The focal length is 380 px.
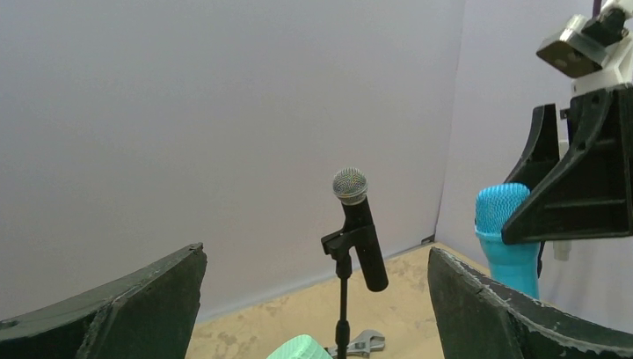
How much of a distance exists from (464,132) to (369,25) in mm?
422

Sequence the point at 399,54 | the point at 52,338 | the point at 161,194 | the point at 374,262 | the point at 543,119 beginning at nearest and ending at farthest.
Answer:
the point at 52,338 < the point at 543,119 < the point at 374,262 < the point at 161,194 < the point at 399,54

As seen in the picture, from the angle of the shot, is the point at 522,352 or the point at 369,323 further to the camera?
the point at 369,323

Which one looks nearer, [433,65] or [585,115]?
[585,115]

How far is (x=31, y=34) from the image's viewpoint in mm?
592

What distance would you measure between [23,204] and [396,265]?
844 millimetres

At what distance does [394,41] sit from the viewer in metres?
0.910

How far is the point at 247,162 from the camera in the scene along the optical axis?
0.819 metres

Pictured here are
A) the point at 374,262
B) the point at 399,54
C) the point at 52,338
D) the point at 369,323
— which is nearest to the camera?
the point at 52,338

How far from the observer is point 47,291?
2.305ft

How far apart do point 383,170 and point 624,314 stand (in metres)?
0.631

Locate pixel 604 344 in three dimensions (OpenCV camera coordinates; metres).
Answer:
(0.046, 0.026, 0.056)

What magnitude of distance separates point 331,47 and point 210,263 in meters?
0.546

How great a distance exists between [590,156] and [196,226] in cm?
72.0

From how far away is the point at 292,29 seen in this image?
781 millimetres

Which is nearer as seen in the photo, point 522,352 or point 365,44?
point 522,352

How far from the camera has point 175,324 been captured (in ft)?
0.387

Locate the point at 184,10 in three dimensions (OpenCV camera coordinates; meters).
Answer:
(-0.229, -0.292, 0.678)

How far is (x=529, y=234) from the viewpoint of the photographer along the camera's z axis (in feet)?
0.834

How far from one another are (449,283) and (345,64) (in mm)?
802

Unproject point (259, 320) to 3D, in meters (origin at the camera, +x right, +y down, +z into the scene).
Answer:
(-0.126, 0.316, 0.842)

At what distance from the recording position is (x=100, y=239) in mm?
722

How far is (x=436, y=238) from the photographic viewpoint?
47.58 inches
